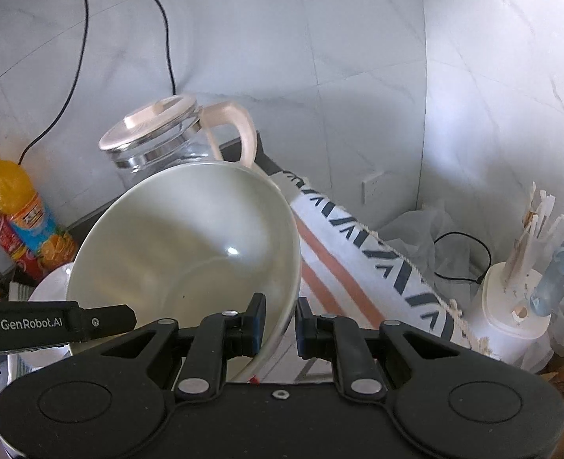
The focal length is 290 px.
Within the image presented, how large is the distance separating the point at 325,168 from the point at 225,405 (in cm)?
72.5

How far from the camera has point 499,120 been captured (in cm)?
56.3

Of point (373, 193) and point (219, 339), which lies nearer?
point (219, 339)

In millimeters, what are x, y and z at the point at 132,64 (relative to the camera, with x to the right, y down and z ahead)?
(-254, -280, 393)

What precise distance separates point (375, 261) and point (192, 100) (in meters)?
0.31

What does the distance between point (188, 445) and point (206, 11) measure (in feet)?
1.84

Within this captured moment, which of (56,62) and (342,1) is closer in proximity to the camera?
(56,62)

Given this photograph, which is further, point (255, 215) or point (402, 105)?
point (402, 105)

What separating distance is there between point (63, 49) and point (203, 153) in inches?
12.86

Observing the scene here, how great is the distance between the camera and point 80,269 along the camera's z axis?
0.15 meters

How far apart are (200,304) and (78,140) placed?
1.457 ft

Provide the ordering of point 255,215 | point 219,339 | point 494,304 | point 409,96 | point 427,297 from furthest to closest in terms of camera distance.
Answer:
point 409,96, point 494,304, point 427,297, point 255,215, point 219,339

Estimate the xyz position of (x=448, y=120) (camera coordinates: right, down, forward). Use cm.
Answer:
(49.3, -32.5, 72.7)

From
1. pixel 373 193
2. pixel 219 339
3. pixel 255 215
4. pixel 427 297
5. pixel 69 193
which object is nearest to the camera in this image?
pixel 219 339

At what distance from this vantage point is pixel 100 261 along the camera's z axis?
6.29 inches

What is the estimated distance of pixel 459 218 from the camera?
86.5 centimetres

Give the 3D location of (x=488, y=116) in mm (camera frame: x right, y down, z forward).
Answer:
(543, -299, 588)

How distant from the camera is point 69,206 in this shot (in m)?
0.47

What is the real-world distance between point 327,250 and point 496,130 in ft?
2.02

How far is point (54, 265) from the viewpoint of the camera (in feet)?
1.38

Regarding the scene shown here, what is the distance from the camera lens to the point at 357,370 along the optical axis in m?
0.06

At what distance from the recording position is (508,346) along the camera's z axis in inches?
18.61

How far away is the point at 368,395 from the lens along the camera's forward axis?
5.2cm
